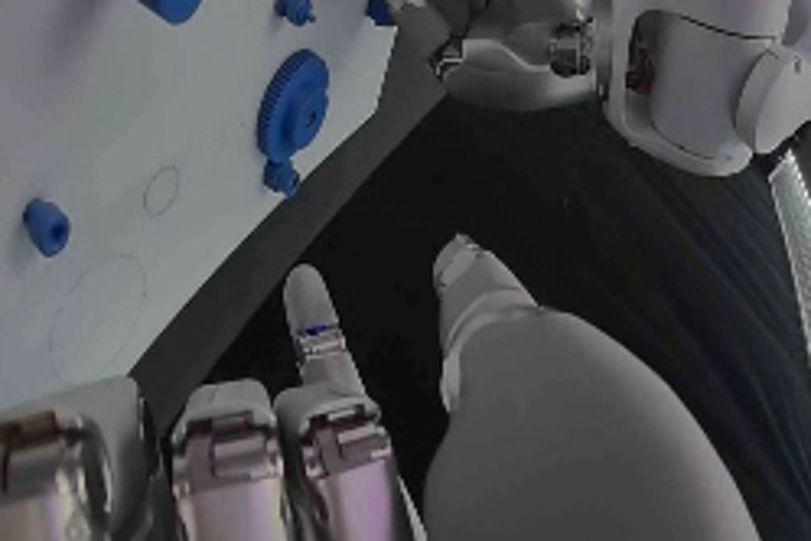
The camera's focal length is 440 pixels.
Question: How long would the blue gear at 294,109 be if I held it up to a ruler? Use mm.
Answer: about 75 millimetres

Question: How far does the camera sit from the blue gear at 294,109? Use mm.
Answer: about 243 millimetres

